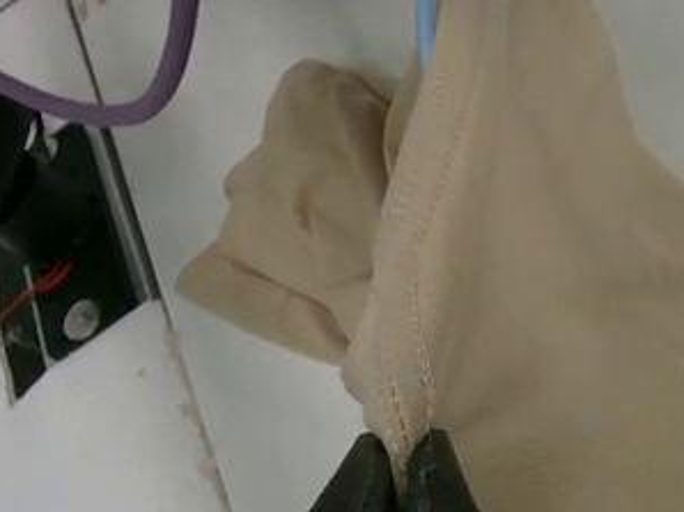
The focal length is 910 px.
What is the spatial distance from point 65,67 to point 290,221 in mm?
335

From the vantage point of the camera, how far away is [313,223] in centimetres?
52.5

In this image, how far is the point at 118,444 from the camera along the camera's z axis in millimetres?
559

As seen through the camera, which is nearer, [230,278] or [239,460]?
[239,460]

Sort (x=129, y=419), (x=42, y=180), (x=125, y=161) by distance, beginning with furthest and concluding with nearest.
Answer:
(x=125, y=161)
(x=42, y=180)
(x=129, y=419)

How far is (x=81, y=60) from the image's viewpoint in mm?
770

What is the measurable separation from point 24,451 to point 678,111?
0.45 m

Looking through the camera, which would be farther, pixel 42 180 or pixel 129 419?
pixel 42 180

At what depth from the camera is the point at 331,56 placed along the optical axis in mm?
632

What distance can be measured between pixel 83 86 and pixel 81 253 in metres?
0.17

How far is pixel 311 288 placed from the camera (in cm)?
51.8

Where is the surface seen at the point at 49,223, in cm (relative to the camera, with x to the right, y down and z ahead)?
(-19.3, -2.0, 63.1)

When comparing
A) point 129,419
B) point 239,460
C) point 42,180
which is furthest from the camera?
point 42,180

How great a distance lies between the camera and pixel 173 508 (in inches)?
20.28

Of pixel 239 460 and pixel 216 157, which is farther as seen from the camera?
pixel 216 157

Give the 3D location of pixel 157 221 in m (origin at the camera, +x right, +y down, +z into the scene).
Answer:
(-0.124, -0.022, 0.638)

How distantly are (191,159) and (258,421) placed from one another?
0.22 m

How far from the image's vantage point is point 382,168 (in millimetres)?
522

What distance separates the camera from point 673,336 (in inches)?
14.81

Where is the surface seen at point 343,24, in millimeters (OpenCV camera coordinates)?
(2, -158, 642)

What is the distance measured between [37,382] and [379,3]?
0.34 meters

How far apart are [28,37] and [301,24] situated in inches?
11.25

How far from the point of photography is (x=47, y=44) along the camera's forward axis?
0.80 m
